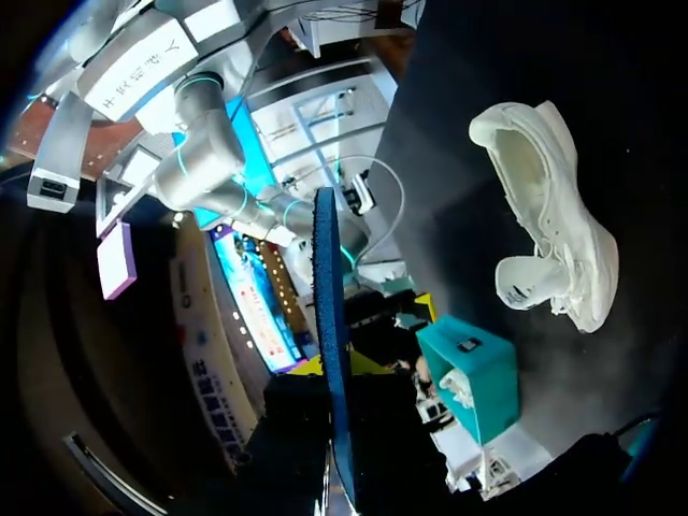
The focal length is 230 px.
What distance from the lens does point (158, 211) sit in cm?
361.4

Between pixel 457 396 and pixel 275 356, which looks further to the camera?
pixel 275 356

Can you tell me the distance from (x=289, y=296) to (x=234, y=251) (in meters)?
2.156

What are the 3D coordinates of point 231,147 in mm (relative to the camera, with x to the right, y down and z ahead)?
(-192, -200, 324)

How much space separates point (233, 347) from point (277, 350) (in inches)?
61.80

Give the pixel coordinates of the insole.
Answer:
(330,344)

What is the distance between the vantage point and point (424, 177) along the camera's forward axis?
529mm

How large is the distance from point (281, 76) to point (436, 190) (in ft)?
5.649

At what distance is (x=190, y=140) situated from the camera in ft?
0.968

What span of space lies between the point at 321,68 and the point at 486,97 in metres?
1.817

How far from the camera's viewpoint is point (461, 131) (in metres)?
0.312

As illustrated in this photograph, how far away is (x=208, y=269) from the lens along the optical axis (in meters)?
5.036

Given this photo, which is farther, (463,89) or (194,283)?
(194,283)

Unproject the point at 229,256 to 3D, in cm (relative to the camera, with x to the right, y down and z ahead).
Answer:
(-336.1, -20.3, 620.5)

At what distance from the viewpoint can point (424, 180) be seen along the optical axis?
0.537m

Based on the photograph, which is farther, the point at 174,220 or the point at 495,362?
the point at 174,220

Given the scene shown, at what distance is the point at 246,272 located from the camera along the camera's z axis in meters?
6.354

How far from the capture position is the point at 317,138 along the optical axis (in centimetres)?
339.6
